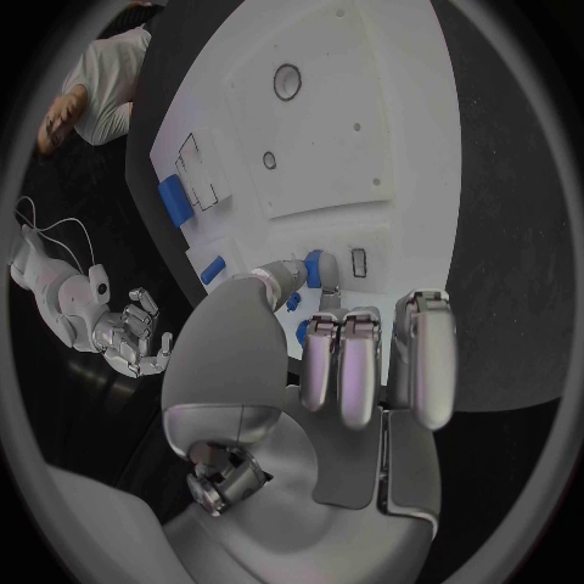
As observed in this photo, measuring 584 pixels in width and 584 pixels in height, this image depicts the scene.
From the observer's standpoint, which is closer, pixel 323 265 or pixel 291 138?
pixel 291 138

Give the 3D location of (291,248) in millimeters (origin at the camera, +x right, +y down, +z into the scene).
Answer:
(-3, -35, 158)

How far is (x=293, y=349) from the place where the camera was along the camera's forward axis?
294 mm

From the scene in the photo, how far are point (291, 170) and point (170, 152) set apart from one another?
0.205m

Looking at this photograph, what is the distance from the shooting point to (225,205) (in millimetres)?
175

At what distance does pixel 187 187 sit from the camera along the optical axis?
6.78 inches

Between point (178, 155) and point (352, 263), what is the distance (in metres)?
0.249

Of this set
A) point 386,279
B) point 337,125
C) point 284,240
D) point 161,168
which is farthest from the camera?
point 161,168

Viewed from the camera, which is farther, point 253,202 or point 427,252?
point 253,202

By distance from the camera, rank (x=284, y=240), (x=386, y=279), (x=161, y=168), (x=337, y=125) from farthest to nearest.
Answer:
(x=161, y=168) → (x=284, y=240) → (x=386, y=279) → (x=337, y=125)

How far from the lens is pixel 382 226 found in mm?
105

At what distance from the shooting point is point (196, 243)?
258 millimetres

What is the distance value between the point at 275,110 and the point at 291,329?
8.94 inches

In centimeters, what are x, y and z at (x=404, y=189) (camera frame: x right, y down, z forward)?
(7.5, -5.7, 8.8)

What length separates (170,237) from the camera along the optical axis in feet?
1.043

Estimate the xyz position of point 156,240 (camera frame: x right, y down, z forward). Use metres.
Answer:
(-0.419, -0.129, 0.385)

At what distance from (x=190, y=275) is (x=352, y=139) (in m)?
0.416

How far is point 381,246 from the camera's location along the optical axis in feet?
0.368

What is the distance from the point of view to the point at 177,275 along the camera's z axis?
43.3 centimetres

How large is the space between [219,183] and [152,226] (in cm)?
39.2

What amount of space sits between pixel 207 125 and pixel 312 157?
12.4 centimetres

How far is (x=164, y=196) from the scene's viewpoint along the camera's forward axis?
0.174 metres

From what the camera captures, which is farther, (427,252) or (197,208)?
(197,208)
